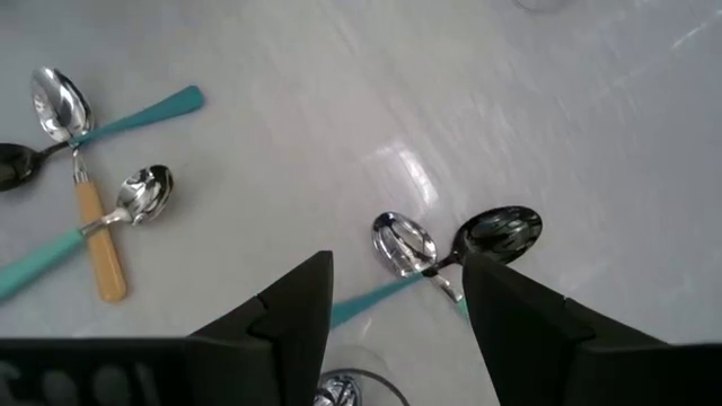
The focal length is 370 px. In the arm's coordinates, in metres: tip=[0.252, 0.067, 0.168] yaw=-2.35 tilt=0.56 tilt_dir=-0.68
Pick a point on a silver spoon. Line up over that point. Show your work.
Silver spoon: at (147, 187)
Going straight down, the gripper lands at: (389, 274)
Gap right in the picture ≈ -0.180 m
Gap up in the picture ≈ 0.061 m
Picture right, in the arm's axes = (cos(yaw), sin(yaw)) = (cos(-2.35), sin(-2.35)) = (-0.703, -0.711)
Picture up, in the arm's axes = (-sin(yaw), cos(yaw)) = (0.711, -0.703)
Move = gap right × picture right + gap up × picture up = -0.180 × (-0.703, -0.711) + 0.061 × (0.711, -0.703) = (0.170, 0.085) m
Target = tip + move = (0.252, 0.067) + (0.170, 0.085) = (0.422, 0.152) m
Length of the move = √(0.170² + 0.085²) = 0.190 m
Lined up before the move (within 0.02 m)? 0.190 ≥ 0.02, so no
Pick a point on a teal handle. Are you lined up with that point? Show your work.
Teal handle: at (18, 274)
Going straight down, the gripper lands at: (389, 274)
Gap right in the picture ≈ -0.275 m
Gap up in the picture ≈ -0.003 m
Picture right, in the arm's axes = (cos(yaw), sin(yaw)) = (cos(-2.35), sin(-2.35)) = (-0.703, -0.711)
Picture up, in the arm's axes = (-sin(yaw), cos(yaw)) = (0.711, -0.703)
Move = gap right × picture right + gap up × picture up = -0.275 × (-0.703, -0.711) + (-0.003) × (0.711, -0.703) = (0.191, 0.198) m
Target = tip + move = (0.252, 0.067) + (0.191, 0.198) = (0.443, 0.265) m
Length of the move = √(0.191² + 0.198²) = 0.275 m
Lined up (within 0.02 m)? 0.275 ≥ 0.02, so no
